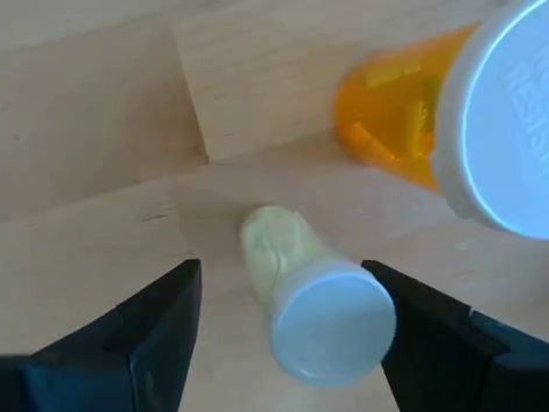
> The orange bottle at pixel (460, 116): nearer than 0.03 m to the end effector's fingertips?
no
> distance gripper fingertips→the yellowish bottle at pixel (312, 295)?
0.039 m
